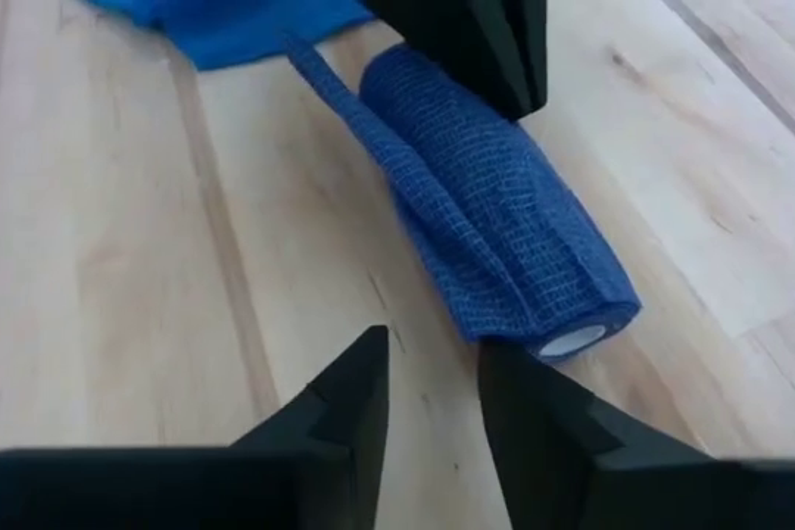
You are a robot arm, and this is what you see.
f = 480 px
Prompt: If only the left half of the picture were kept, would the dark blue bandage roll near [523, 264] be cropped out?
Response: Yes.

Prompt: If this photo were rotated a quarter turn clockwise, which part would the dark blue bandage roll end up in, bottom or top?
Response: Bottom.

